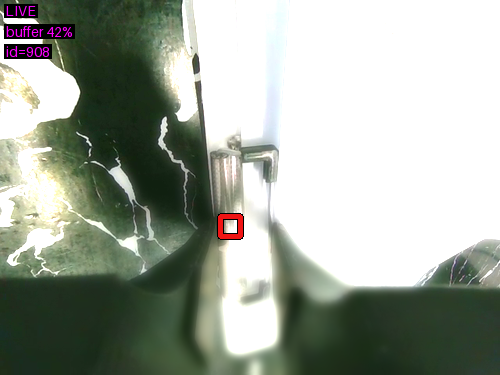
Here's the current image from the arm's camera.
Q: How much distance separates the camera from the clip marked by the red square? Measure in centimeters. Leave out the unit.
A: 14.2
